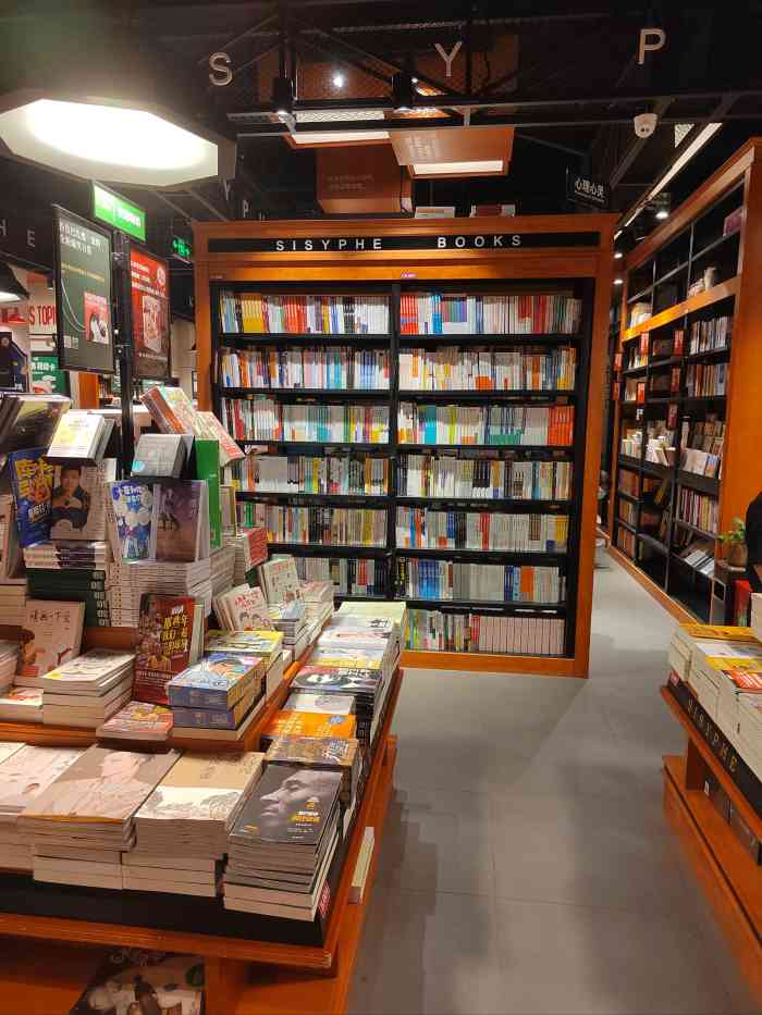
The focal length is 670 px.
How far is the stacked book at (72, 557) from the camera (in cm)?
195.7
